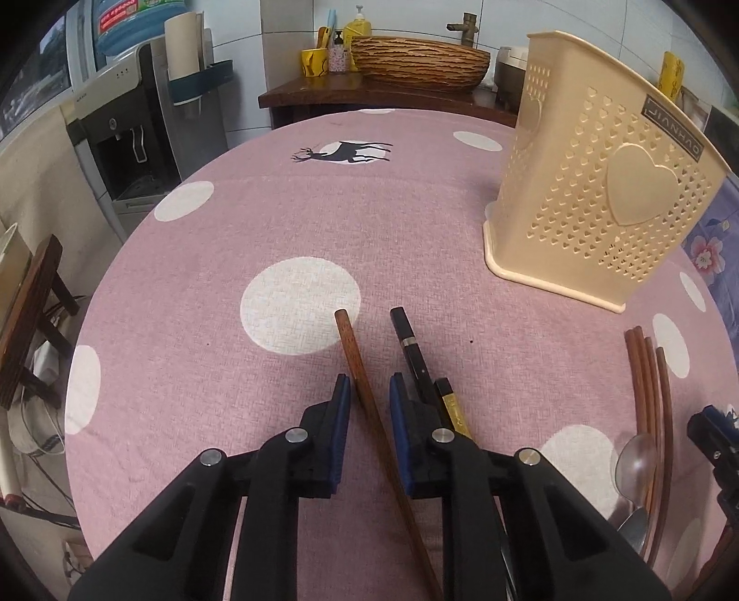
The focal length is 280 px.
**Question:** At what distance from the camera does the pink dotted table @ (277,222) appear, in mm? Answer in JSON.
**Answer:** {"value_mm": 200}

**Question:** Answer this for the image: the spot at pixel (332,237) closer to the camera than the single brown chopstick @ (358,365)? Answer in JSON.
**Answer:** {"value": false}

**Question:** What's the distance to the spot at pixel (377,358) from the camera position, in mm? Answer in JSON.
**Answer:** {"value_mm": 141}

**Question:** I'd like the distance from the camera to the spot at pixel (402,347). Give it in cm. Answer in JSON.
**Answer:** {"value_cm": 14}

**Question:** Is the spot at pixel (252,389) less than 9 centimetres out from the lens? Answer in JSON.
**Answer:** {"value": false}

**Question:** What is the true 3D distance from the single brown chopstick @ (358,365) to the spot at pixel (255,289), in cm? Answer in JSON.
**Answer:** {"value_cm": 8}

